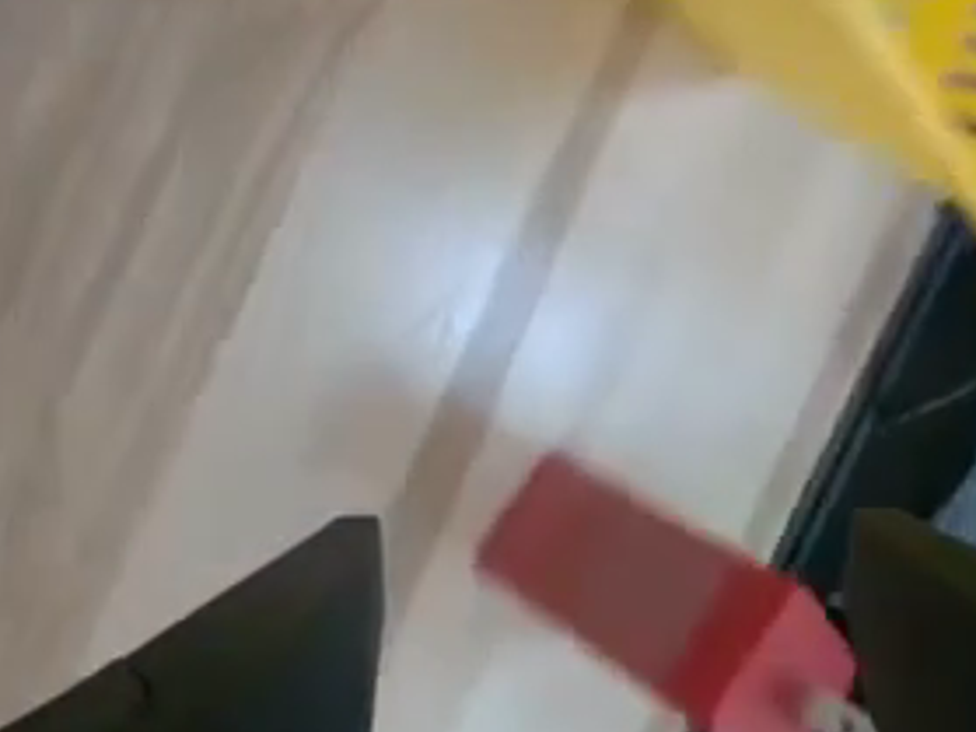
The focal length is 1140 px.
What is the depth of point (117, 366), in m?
0.14
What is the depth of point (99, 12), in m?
0.12
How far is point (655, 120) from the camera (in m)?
0.20
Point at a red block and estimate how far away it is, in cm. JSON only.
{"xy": [715, 632], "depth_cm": 18.2}
